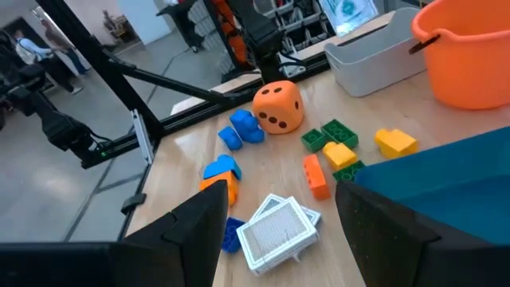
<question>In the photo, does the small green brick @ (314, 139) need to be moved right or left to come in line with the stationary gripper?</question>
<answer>left</answer>
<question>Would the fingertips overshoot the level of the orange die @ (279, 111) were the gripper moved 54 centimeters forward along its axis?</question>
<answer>Yes.</answer>
